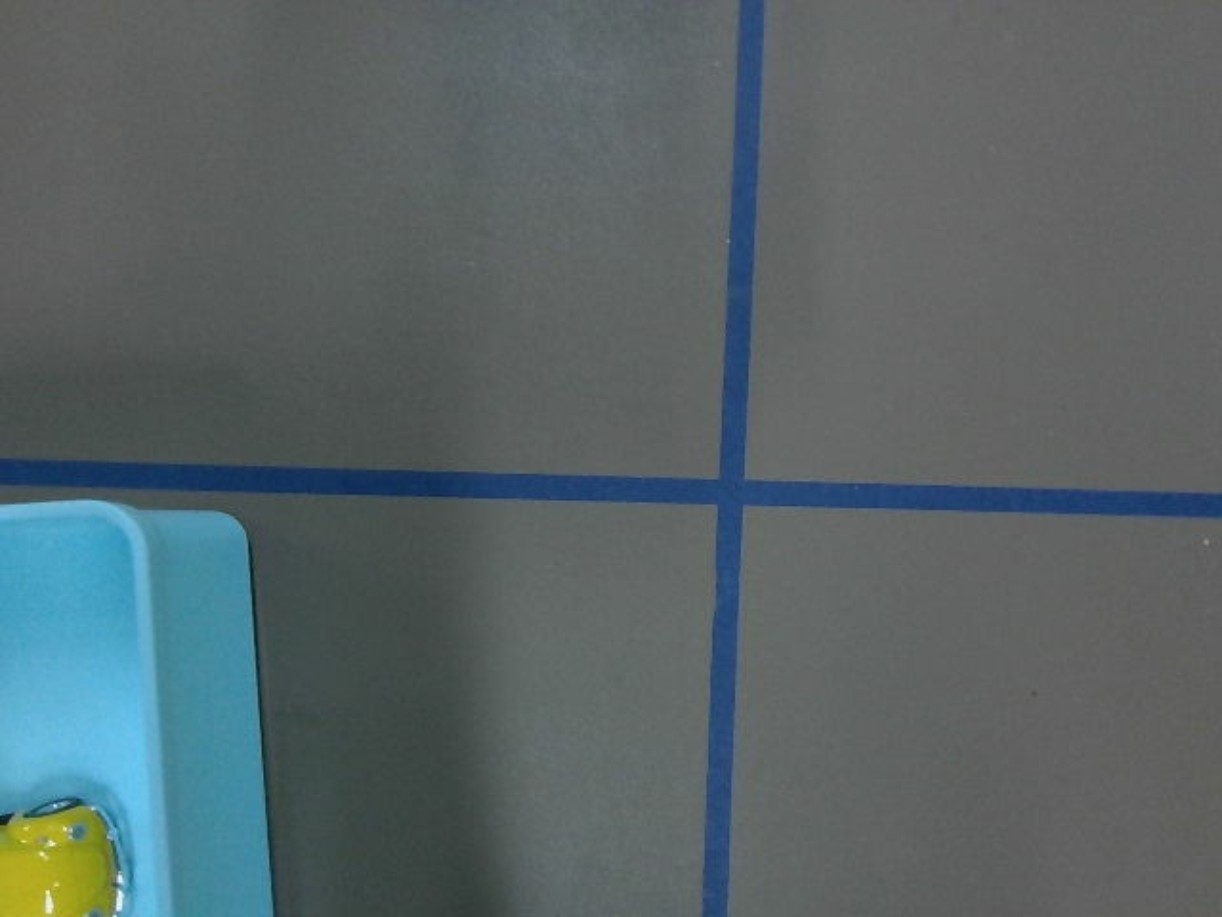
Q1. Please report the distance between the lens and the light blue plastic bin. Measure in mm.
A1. About 339 mm.

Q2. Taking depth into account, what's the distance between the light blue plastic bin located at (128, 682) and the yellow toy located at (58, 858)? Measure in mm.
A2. Straight line: 63 mm.

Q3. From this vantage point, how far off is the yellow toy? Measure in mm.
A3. It's about 312 mm away.

